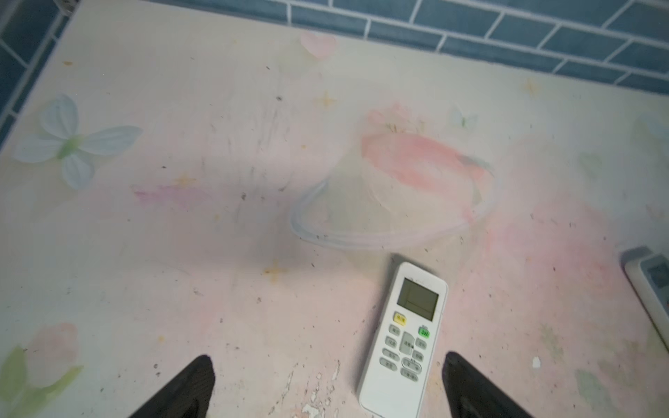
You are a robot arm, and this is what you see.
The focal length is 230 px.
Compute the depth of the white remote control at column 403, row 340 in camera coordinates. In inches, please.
Approximately 8.9 in.
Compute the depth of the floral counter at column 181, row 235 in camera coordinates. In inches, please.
Approximately 9.5 in.
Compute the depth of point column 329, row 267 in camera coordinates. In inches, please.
Approximately 9.8 in.
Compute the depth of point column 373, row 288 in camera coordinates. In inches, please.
Approximately 9.8 in.
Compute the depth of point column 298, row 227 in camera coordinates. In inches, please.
Approximately 10.2 in.
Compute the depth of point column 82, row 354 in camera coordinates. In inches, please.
Approximately 8.0 in.
